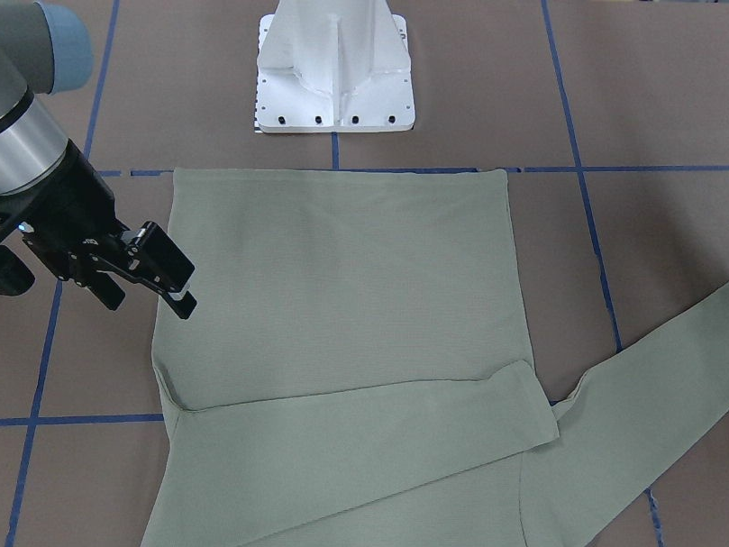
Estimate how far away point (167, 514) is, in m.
0.76
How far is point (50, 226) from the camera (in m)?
0.47
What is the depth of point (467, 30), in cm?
114.0
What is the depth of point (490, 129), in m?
1.05
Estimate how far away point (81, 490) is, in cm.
77.9
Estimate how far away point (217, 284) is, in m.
0.90
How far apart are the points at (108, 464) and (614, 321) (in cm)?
72.3
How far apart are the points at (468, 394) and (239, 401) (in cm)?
30.7
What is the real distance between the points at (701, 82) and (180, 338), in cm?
100.6
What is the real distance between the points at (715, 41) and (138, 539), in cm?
128.8
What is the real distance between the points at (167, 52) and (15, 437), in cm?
69.0
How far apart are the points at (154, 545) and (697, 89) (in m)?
1.15
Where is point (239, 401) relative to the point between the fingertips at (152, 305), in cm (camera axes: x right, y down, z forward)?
2.9, 11.9, 23.6
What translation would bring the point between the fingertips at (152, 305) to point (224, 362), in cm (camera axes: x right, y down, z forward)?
0.4, 6.8, 25.8
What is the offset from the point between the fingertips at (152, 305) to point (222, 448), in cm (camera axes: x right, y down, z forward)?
1.4, 17.6, 20.4
